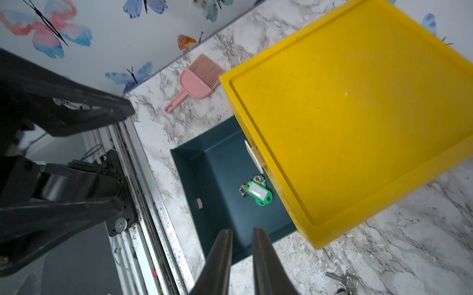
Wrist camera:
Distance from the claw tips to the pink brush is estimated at 449 millimetres.
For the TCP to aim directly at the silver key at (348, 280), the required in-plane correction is 197 millimetres right and 243 millimetres down.
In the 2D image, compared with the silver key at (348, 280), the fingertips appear higher.
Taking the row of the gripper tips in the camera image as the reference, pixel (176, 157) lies above it.
